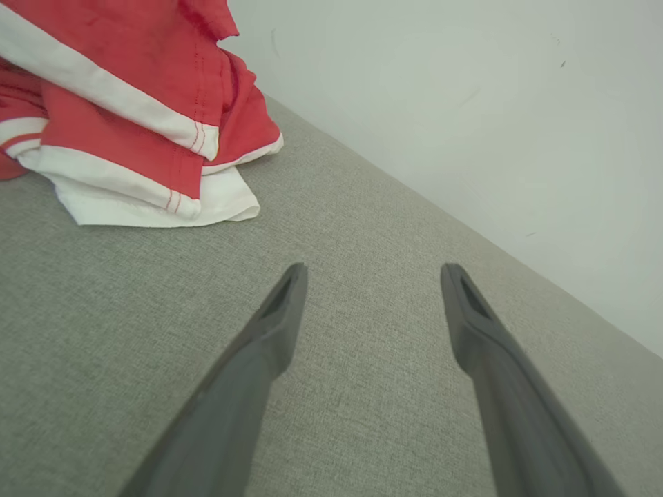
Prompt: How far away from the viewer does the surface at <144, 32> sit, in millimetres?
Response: 200 millimetres

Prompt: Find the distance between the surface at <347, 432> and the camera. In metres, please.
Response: 0.178 metres

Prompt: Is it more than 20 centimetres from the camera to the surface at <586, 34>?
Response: yes

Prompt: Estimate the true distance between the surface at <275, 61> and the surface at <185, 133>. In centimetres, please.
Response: 39.6 centimetres

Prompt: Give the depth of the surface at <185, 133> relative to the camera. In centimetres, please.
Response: 22.3 centimetres

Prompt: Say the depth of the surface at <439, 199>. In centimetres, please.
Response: 60.9 centimetres

